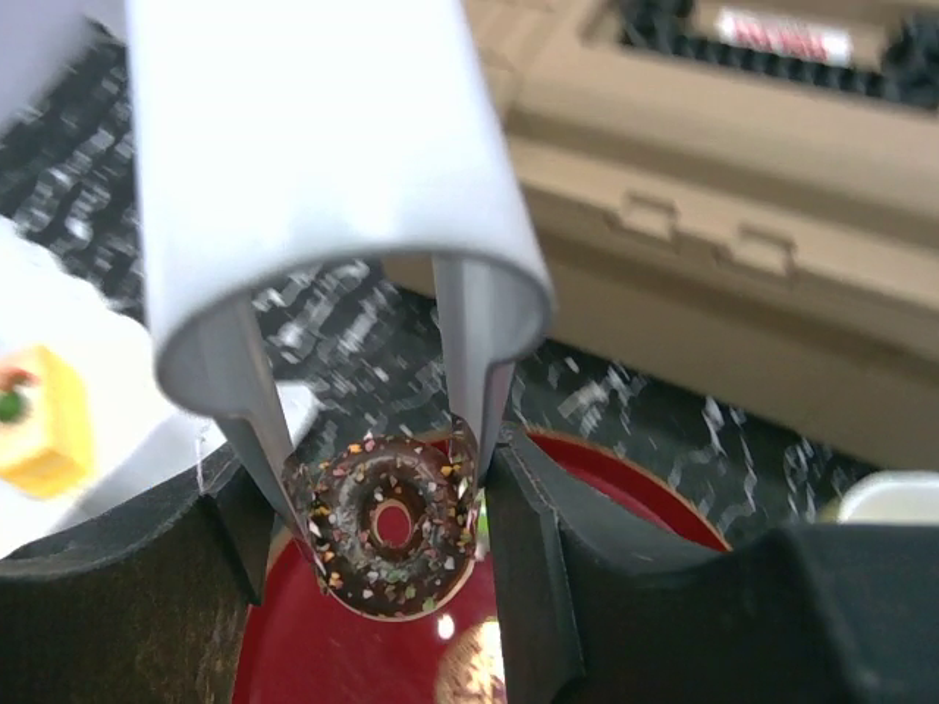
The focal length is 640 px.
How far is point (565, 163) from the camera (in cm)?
29.3
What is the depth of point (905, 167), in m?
0.24
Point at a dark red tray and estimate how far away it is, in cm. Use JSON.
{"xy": [324, 656], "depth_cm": 36.9}
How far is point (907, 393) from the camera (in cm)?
31.7
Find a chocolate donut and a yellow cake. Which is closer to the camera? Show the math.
Chocolate donut: pixel (389, 580), depth ≈ 12.4 cm
Yellow cake: pixel (40, 440), depth ≈ 27.0 cm
Depths: 12.4 < 27.0
Closer: chocolate donut
